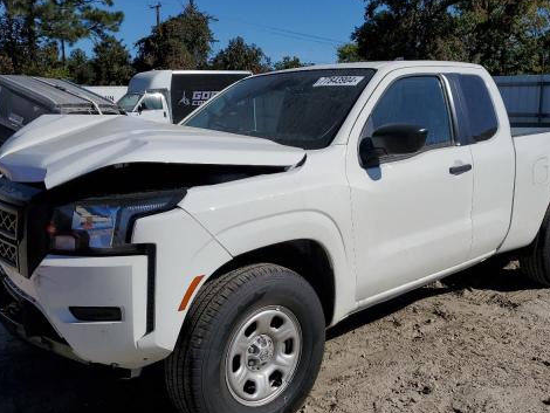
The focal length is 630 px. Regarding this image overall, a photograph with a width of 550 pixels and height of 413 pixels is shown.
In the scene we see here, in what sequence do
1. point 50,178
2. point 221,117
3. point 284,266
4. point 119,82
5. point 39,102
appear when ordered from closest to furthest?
point 50,178, point 284,266, point 221,117, point 39,102, point 119,82

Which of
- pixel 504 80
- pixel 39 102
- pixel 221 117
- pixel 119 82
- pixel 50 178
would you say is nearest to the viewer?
pixel 50 178

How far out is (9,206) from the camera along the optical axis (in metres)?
3.02

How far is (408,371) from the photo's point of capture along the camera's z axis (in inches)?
155

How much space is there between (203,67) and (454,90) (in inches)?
1760

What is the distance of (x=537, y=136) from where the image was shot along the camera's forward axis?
5.08 meters

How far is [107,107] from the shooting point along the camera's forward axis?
406 inches

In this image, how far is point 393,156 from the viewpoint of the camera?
3.83 metres

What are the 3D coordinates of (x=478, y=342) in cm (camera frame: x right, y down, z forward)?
(143, 96, 437)

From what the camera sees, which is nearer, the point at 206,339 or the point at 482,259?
the point at 206,339

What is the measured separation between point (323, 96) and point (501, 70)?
3413 cm

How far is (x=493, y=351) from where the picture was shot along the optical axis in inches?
165

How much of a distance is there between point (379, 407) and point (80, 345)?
168cm

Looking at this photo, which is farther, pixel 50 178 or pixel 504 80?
pixel 504 80

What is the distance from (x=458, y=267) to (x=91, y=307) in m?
2.68

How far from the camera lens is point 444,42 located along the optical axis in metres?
31.2

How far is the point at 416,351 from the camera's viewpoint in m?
4.23

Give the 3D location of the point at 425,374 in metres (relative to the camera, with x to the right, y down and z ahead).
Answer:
(0.94, 1.05, 3.88)

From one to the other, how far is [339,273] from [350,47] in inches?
2592

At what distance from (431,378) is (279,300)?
135 cm

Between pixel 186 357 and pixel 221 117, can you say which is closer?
pixel 186 357

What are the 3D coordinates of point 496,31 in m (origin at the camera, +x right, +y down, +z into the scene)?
(11.93, -9.44, 33.84)

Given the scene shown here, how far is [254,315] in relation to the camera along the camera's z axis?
3.03 meters
